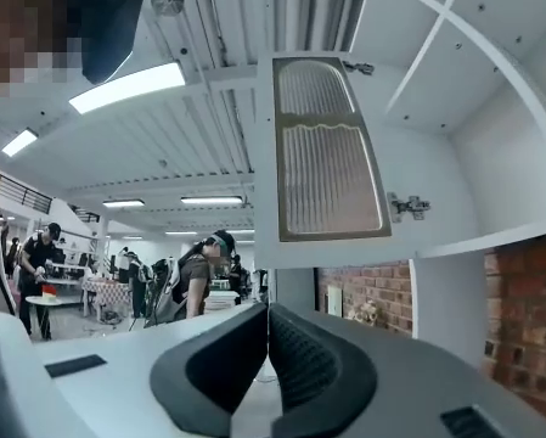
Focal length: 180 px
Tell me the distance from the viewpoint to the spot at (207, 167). 2.95 m
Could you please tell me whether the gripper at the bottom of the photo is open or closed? The gripper looks closed or nearly closed, with its two dark jaws meeting at their far ends.
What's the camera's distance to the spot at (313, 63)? 0.45 m
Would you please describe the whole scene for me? The view is over a dark gripper in a large, bright indoor space with a white ribbed ceiling and long light fixtures. A white cabinet with a ribbed glass panel in its door hangs open in front, with metal hinges visible. Several people wearing dark caps are further back on the left, among tables and equipment.
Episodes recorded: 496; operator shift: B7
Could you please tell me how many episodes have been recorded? 496 episodes
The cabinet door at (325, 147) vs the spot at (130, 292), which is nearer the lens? the cabinet door at (325, 147)
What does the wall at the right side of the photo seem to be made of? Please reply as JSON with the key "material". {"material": "brick"}
